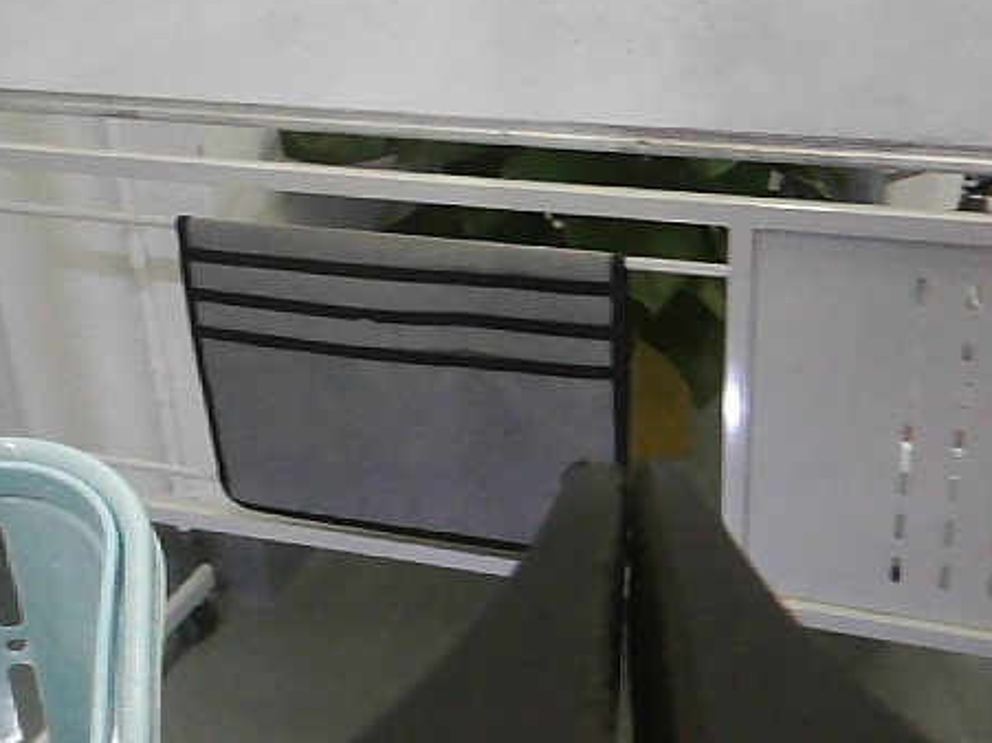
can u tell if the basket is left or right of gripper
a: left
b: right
a
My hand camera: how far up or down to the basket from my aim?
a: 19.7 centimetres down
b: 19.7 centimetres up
a
